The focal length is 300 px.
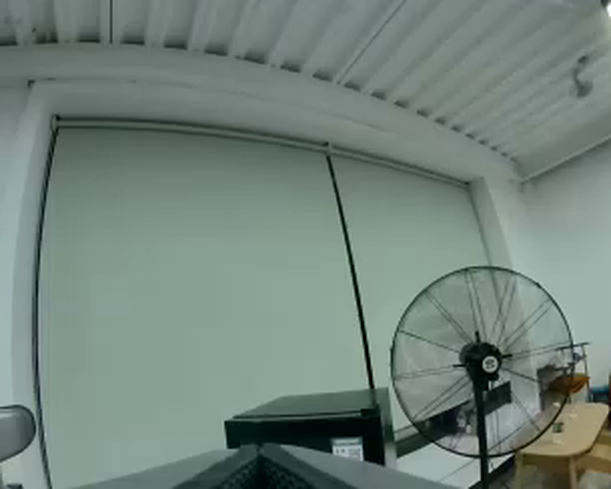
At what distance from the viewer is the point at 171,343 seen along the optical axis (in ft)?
4.147

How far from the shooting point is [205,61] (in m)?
1.653

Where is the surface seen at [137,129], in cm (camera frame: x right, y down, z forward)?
(-95.7, -71.1, 160.3)

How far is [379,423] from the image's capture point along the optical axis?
54.9 centimetres

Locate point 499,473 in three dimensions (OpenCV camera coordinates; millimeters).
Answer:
(1484, 1566, 1657)

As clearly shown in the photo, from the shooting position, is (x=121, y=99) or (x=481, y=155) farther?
(x=481, y=155)

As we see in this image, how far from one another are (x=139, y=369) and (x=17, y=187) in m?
1.008

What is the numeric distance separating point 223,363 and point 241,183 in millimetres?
1035

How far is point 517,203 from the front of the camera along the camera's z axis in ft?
10.335

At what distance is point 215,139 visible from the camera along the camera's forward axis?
1818mm

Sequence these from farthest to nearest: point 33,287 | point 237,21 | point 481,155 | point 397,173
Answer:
point 481,155, point 397,173, point 237,21, point 33,287

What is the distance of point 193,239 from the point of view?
1511 mm

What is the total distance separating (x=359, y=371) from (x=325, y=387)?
25.2 centimetres

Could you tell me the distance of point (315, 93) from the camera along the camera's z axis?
198.4 cm

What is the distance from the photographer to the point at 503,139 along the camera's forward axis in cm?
288.5

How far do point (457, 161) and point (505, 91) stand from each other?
29.12 inches

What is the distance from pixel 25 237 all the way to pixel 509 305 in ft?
6.825

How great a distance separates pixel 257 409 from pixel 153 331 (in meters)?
0.763

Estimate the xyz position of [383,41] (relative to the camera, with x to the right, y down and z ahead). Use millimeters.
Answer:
(513, -1292, 1804)

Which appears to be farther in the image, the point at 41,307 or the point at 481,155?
the point at 481,155

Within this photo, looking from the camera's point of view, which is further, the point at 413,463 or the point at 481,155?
the point at 481,155

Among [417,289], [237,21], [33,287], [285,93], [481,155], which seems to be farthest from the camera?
[481,155]

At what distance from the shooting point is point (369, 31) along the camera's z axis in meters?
1.724
